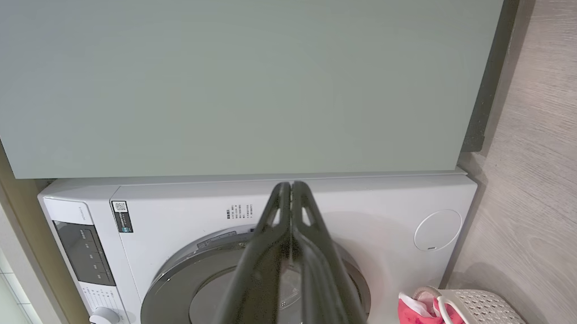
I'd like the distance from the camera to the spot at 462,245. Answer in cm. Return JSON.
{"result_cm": 65.9}
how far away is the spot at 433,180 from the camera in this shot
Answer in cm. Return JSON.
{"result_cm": 57.4}
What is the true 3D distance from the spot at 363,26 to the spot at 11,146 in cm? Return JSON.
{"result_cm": 59.8}
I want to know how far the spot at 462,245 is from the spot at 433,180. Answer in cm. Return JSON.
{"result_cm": 22.1}
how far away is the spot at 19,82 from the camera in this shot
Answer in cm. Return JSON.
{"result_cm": 40.4}
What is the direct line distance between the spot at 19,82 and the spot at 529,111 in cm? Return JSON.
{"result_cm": 85.5}
